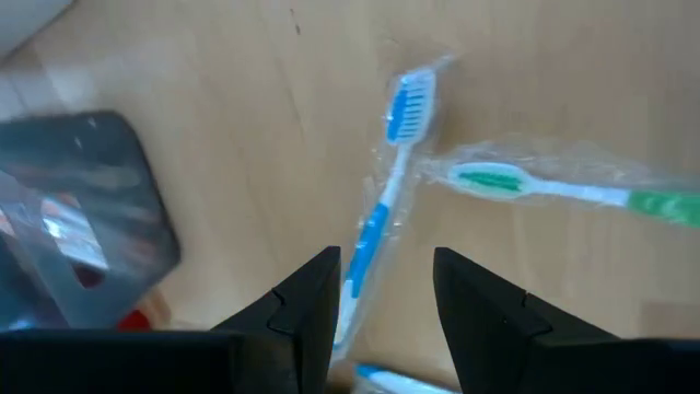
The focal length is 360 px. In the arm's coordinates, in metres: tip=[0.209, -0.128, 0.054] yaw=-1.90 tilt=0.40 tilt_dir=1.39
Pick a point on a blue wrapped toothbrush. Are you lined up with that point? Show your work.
Blue wrapped toothbrush: at (382, 208)
Where the gripper would land: (429, 191)
Offset right in the picture ≈ -0.022 m
Offset up in the picture ≈ -0.012 m
Picture right, in the arm's axes = (cos(yaw), sin(yaw)) = (cos(-1.90), sin(-1.90)) = (-0.323, -0.946)
Picture up, in the arm's axes = (-sin(yaw), cos(yaw)) = (0.946, -0.323)
Move = offset right * picture right + offset up * picture up = -0.022 * (-0.323, -0.946) + (-0.012) * (0.946, -0.323) = (-0.004, 0.025) m
New position = tip + move = (0.209, -0.128) + (-0.004, 0.025) = (0.205, -0.103) m
Distance to move = sqrt((-0.004)^2 + 0.025^2) = 0.025 m
Lined up (within 0.02 m)? 0.025 >= 0.02, so no
